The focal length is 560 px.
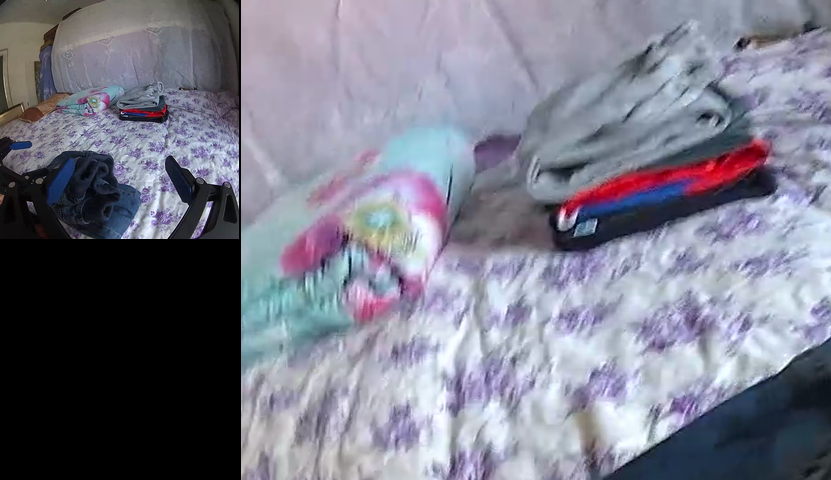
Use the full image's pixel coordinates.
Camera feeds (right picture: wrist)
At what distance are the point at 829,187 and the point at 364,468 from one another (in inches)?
20.62

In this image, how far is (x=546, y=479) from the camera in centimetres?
30.4

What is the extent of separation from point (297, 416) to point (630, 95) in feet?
1.477

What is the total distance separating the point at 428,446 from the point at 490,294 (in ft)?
0.705

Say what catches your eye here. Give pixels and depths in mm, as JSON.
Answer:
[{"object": "bedspread", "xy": [508, 393], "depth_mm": 396}]

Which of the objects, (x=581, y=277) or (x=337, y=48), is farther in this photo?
(x=337, y=48)

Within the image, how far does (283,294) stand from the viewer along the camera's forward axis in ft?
1.993

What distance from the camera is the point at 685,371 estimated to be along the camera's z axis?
35.1 centimetres

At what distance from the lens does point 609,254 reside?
1.827ft

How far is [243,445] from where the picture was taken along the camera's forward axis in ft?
1.503

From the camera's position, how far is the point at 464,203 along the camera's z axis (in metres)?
0.863

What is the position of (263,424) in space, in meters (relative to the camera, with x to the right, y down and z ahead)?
(-0.274, 0.158, 0.478)

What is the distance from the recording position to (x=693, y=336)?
0.384 metres

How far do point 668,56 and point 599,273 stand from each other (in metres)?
0.254

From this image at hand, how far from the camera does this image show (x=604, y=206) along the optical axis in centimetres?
59.5

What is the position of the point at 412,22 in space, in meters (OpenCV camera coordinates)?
(-0.220, -0.373, 0.887)

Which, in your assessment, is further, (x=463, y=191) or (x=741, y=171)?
(x=463, y=191)

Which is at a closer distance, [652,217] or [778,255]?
[778,255]
